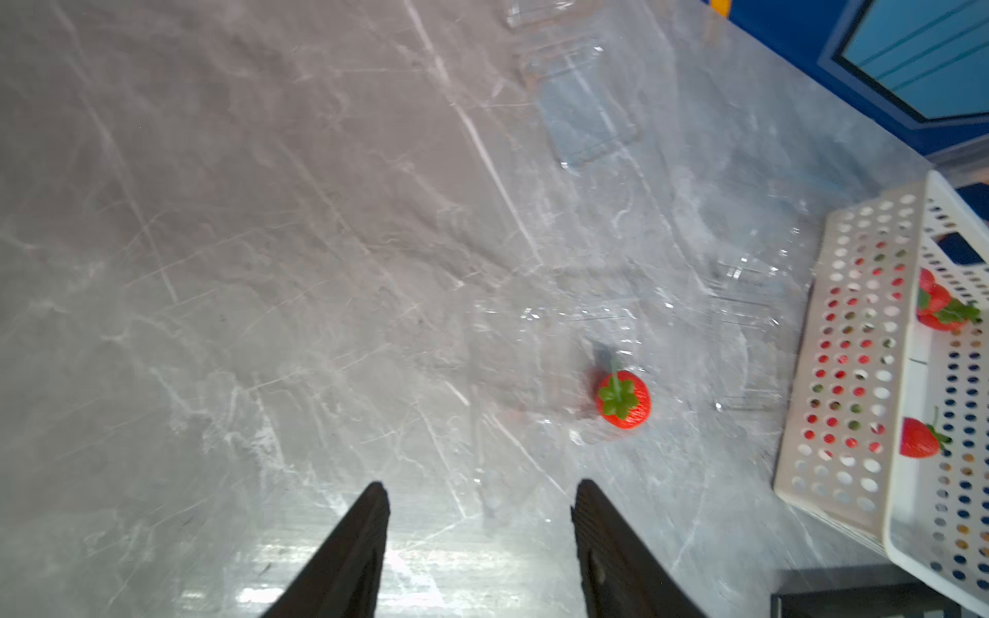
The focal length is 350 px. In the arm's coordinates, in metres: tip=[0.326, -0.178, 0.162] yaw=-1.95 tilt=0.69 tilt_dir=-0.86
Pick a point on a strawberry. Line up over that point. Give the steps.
Strawberry: at (623, 400)
Spot straight below the gripper: (407, 413)
Offset right in the picture ≈ 0.149 m
Offset up in the picture ≈ 0.005 m
Picture right, in the arm's axes = (cos(yaw), sin(yaw)) = (cos(-1.95), sin(-1.95)) = (-0.370, -0.929)
Picture up, in the arm's axes = (-sin(yaw), cos(yaw)) = (0.929, -0.370)
Move = offset right × picture right + offset up × picture up = 0.149 × (-0.370, -0.929) + 0.005 × (0.929, -0.370) = (-0.050, -0.140) m
Goal = tip + move = (0.326, -0.178) + (-0.050, -0.140) = (0.276, -0.318) m
Distance to move = √((-0.050)² + (-0.140)²) = 0.149 m
Lined up before moving (within 0.02 m)? 0.149 ≥ 0.02, so no
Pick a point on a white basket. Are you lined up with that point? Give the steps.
White basket: at (891, 357)
Spot straight below the gripper: (407, 413)
Offset right in the picture ≈ 0.409 m
Offset up in the picture ≈ 0.033 m
Picture right, in the arm's axes = (cos(yaw), sin(yaw)) = (cos(-1.95), sin(-1.95)) = (-0.370, -0.929)
Picture up, in the arm's axes = (-sin(yaw), cos(yaw)) = (0.929, -0.370)
Move = offset right × picture right + offset up × picture up = 0.409 × (-0.370, -0.929) + 0.033 × (0.929, -0.370) = (-0.121, -0.392) m
Goal = tip + move = (0.326, -0.178) + (-0.121, -0.392) = (0.205, -0.570) m
Distance to move = √((-0.121)² + (-0.392)²) = 0.410 m
Lined up (within 0.02 m)? 0.410 ≥ 0.02, so no
